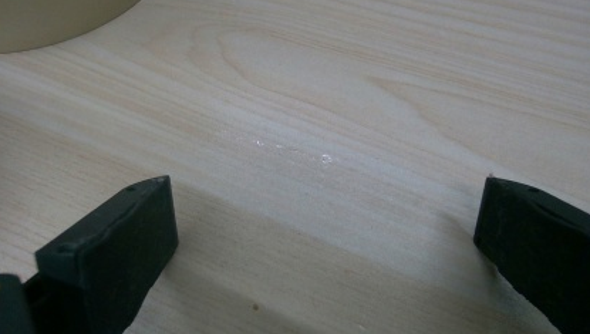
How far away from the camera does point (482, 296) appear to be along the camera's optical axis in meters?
0.089

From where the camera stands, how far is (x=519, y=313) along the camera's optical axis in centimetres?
8.7

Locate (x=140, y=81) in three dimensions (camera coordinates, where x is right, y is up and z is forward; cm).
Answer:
(-6.4, 3.5, 12.8)

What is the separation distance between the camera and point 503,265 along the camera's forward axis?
7.5 centimetres

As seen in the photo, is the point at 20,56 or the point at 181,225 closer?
the point at 181,225

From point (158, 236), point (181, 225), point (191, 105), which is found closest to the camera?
point (158, 236)

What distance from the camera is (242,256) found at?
0.095 m

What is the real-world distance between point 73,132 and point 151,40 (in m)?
0.053

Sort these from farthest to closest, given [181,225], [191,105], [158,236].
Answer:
[191,105], [181,225], [158,236]

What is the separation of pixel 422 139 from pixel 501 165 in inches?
1.10

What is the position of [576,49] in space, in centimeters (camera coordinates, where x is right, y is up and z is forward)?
(12.3, 5.2, 13.4)

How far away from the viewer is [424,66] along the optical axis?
130 millimetres

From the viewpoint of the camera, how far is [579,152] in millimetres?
110

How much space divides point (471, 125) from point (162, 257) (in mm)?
113

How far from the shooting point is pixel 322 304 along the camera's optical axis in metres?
0.088

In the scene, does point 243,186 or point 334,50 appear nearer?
point 243,186

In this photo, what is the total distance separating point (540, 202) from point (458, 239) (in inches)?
1.32

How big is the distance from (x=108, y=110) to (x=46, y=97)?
28 millimetres

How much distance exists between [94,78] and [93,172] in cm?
4.6

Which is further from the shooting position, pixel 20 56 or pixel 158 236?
pixel 20 56

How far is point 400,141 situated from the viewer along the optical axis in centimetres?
11.3

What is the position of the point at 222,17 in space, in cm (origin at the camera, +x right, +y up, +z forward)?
(-3.4, 7.0, 14.5)

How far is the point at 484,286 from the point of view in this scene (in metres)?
0.090
